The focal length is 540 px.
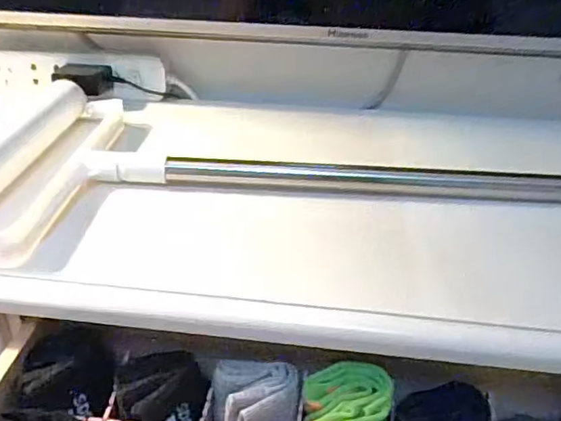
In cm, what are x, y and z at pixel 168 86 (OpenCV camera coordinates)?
(-13.1, -14.4, 62.8)

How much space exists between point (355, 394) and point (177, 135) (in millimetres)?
327

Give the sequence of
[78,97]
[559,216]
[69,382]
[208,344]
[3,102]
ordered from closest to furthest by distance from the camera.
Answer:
1. [69,382]
2. [208,344]
3. [559,216]
4. [78,97]
5. [3,102]

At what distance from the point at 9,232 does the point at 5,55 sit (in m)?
0.354

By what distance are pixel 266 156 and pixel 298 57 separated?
6.32 inches

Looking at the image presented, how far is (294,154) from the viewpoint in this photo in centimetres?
60.8

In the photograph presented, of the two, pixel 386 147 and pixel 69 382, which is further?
pixel 386 147

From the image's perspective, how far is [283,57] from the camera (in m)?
0.667

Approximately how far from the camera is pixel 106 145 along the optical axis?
0.516 m

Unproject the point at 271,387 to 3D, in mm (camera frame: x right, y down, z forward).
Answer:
(-6, 114, 349)

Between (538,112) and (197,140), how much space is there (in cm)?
38.1

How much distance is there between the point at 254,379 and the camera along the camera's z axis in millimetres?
360

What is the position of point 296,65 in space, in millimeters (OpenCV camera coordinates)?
(20, -178, 666)

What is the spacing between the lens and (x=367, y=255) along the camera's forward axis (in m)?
0.399

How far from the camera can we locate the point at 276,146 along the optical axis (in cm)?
60.8

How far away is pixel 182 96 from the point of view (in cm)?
63.9

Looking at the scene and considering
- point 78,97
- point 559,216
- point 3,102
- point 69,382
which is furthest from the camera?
point 3,102

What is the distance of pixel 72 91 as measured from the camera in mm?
553

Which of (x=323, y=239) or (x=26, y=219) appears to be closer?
(x=26, y=219)

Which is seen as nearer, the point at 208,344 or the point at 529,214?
the point at 208,344

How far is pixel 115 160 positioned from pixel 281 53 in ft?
0.970

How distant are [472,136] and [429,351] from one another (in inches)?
14.33

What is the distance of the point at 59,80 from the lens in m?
0.561
